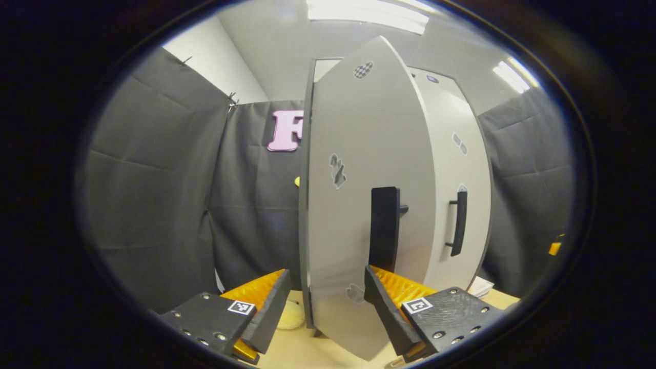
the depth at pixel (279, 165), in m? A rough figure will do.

0.87

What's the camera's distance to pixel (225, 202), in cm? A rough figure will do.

77

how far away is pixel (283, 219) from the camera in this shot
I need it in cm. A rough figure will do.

80

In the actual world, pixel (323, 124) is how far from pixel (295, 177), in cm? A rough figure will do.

57

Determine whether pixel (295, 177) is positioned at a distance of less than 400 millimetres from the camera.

No.

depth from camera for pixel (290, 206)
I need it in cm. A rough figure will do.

82

